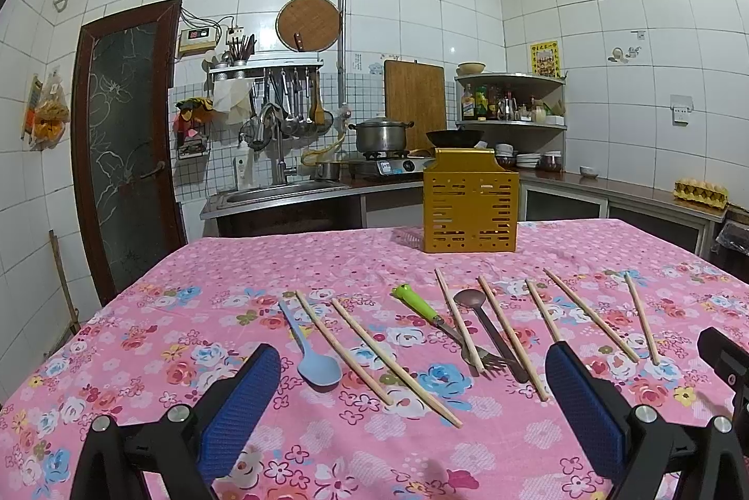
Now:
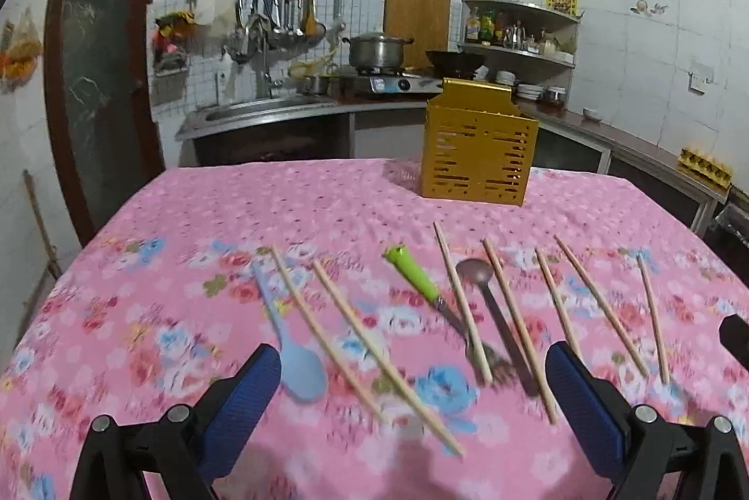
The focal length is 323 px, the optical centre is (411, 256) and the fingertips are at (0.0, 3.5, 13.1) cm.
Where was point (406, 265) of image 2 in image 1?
[409, 298]
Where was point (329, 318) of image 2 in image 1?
[345, 336]
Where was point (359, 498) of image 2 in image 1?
[365, 459]
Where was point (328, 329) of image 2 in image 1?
[344, 343]
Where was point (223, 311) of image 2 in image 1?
[254, 334]
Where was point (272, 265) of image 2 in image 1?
[297, 304]
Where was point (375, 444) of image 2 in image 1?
[381, 419]
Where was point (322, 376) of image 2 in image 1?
[338, 373]
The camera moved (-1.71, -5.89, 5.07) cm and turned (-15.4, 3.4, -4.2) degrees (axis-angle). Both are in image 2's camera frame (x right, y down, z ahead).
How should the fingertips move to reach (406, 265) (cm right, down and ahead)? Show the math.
Match in image 1: (409, 298)
Lens distortion: small
Corrected for the turn = (409, 298) rotated by (15.4, -3.4, 4.2) degrees = (390, 210)
Shift in y = 210 - 265 = -55 px
Pixels from centre = 210 - 256 = -46 px
Depth = (focal length * move down - pixels from centre * move ahead) / shift = (323 * (-5.89) - (-46) * 5.07) / (-55) = (-1902.47 - (-233.22)) / (-55) = -1669.25 / (-55) = 30.4 cm
Right of the camera = (x - centre x) * depth / focal length = (406 - 411) * 30.4 / 323 = -0.5 cm
Down from the camera = (y - centre y) * depth / focal length = (265 - 256) * 30.4 / 323 = 0.8 cm
From the fingertips = (right, down, depth) - fingertips = (-0.5, 0.8, 30.4) - (0.0, 3.5, 13.1) = (-0.5, -2.7, 17.3) cm
Would closing now pinch that exact spot? no
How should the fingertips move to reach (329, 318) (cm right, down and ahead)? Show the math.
Match in image 1: (345, 336)
Lens distortion: small
Corrected for the turn = (345, 336) rotated by (15.4, -3.4, 4.2) degrees = (324, 243)
Shift in y = 243 - 318 = -75 px
Pixels from centre = 243 - 256 = -13 px
Depth = (focal length * move down - pixels from centre * move ahead) / shift = (323 * (-5.89) - (-13) * 5.07) / (-75) = (-1902.47 - (-65.91)) / (-75) = -1836.56 / (-75) = 24.5 cm
Right of the camera ~ -6.4 cm
Down from the camera ~ 4.8 cm
From the fingertips = (right, down, depth) - fingertips = (-6.4, 4.8, 24.5) - (0.0, 3.5, 13.1) = (-6.4, 1.3, 11.4) cm
Would closing now pinch that exact spot? no
